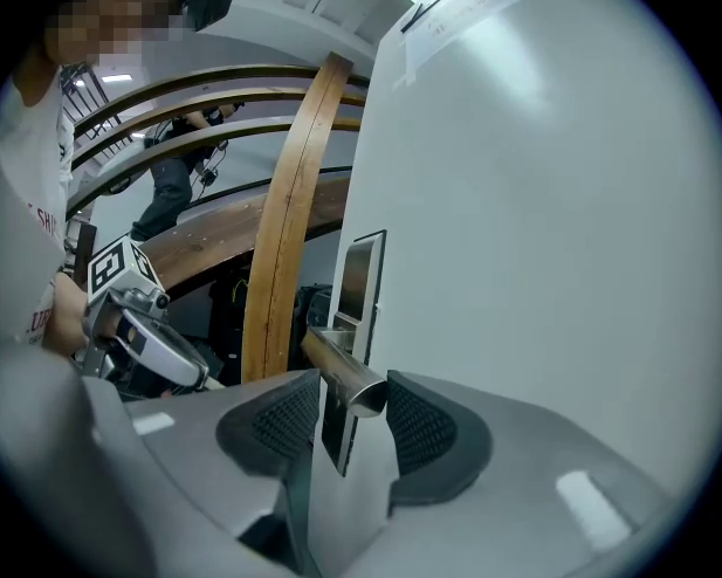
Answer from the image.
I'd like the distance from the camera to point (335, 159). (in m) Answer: Somewhere near 2.140 metres.
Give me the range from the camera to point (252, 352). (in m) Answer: It's about 0.498 metres away.
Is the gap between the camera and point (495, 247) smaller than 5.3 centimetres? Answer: nope
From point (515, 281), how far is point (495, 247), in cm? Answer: My estimate is 2.5 centimetres.
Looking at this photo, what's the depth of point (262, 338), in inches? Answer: Roughly 20.4 inches.
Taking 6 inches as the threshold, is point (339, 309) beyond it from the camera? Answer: yep
